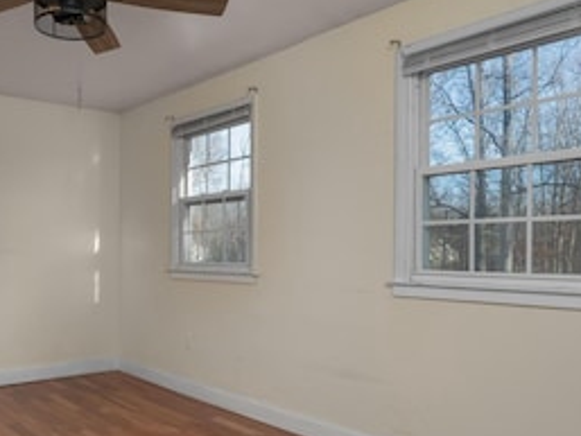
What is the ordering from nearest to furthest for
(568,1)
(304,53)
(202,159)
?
(568,1) < (304,53) < (202,159)

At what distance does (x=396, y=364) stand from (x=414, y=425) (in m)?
0.33

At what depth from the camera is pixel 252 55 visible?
410cm

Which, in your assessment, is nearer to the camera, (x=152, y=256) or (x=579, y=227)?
(x=579, y=227)

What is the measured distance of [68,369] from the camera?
16.5ft

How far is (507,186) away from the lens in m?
3.01

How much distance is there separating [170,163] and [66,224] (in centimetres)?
120

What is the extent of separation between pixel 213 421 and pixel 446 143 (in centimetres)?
234

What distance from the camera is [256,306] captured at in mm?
4127

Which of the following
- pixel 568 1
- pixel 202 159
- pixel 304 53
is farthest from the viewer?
pixel 202 159

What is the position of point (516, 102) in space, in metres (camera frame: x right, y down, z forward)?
(1.03, -0.53, 3.01)

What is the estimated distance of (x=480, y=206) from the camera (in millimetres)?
3103

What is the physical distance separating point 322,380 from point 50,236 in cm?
290

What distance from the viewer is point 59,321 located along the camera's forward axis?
5.03 metres

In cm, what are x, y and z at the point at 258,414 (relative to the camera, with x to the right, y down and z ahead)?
(-25, 139, 400)

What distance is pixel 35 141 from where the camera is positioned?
195 inches

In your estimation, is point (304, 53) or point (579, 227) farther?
point (304, 53)

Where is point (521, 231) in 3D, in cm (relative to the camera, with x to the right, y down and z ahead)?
(105, 8, 296)

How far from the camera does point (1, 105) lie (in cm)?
474

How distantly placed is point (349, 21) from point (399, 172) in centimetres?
98

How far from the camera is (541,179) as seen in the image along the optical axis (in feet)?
9.52

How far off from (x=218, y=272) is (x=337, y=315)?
1.19 m
